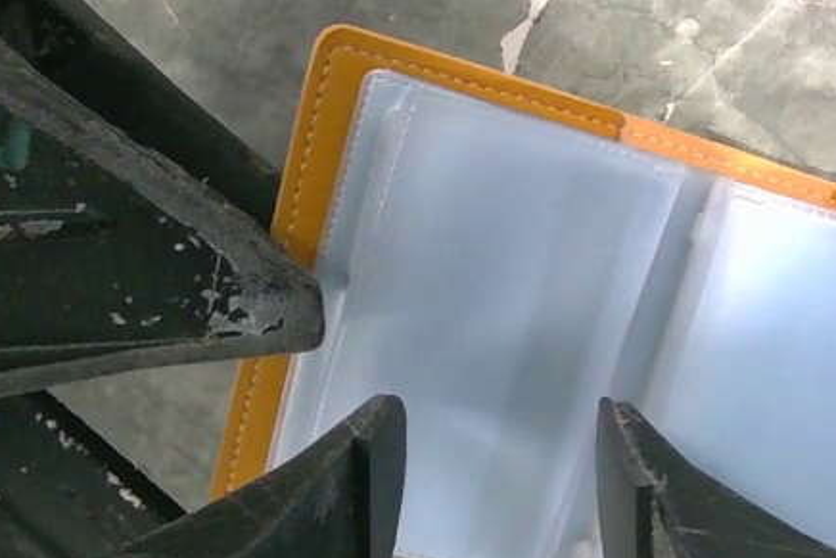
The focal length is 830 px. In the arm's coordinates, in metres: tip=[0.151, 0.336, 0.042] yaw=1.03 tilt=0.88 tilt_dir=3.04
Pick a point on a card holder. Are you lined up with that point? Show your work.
Card holder: at (558, 273)
Where the gripper would land if lowered vertically: (552, 399)
Gap right in the image ≈ 0.002 m
Gap up in the image ≈ 0.026 m
Image right, in the arm's axes = (cos(yaw), sin(yaw)) = (cos(1.03), sin(1.03)) = (0.515, 0.857)
Image up, in the arm's axes = (-sin(yaw), cos(yaw)) = (-0.857, 0.515)
Move = gap right × image right + gap up × image up = 0.002 × (0.515, 0.857) + 0.026 × (-0.857, 0.515) = (-0.021, 0.015) m
Target = tip + move = (0.151, 0.336) + (-0.021, 0.015) = (0.130, 0.351) m
Distance to move = √((-0.021)² + 0.015²) = 0.026 m
Lined up (within 0.02 m)? 0.026 ≥ 0.02, so no
